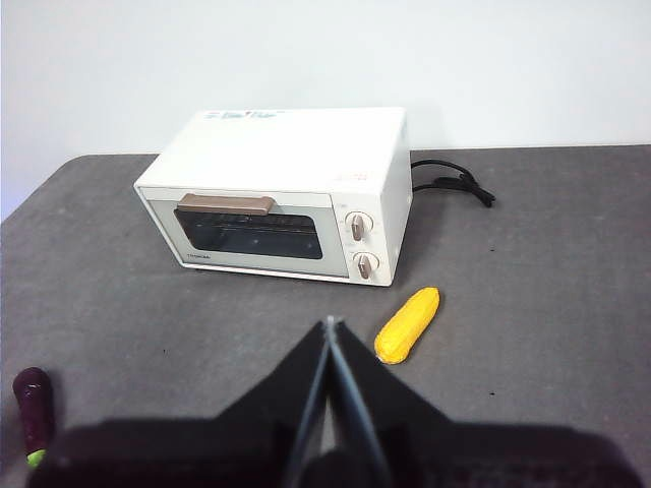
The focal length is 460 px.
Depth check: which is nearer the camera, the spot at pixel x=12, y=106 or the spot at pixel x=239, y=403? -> Should be the spot at pixel x=239, y=403.
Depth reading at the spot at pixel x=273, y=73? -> That's 90.4 cm.
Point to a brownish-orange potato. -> I don't see the brownish-orange potato anywhere in the frame.
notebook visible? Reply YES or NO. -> NO
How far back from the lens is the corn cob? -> Estimated at 60.5 cm.
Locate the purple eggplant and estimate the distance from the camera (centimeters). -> x=34, y=406, 60.8 cm
